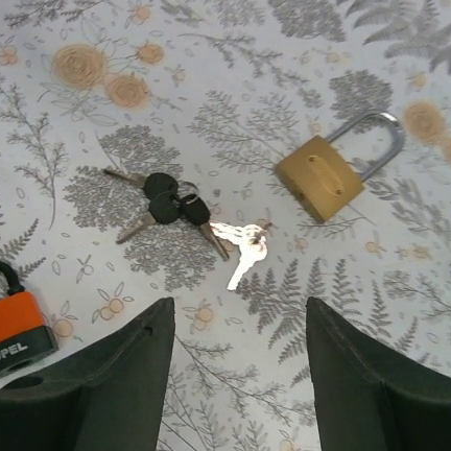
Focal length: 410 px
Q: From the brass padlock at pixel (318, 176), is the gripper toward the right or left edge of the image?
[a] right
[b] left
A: [b] left
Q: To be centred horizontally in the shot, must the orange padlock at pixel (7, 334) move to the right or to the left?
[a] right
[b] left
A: [a] right
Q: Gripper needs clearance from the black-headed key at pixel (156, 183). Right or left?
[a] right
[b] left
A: [a] right
